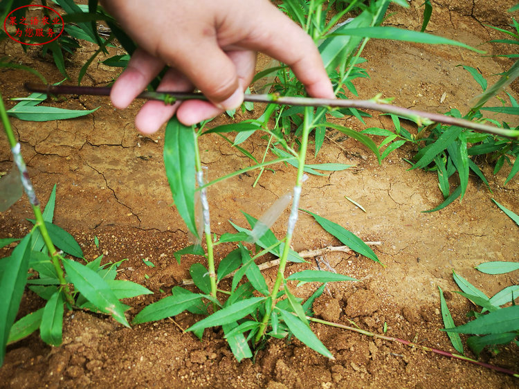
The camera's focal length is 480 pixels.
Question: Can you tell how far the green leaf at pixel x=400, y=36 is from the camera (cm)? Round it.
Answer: ~36 cm

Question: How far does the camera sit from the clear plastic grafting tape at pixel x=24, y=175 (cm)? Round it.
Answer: ~38 cm

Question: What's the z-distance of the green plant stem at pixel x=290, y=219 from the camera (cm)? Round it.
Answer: ~43 cm

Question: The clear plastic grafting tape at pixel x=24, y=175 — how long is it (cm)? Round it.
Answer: ~5 cm

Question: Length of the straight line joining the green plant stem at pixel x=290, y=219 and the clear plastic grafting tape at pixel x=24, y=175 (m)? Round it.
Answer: ~0.22 m

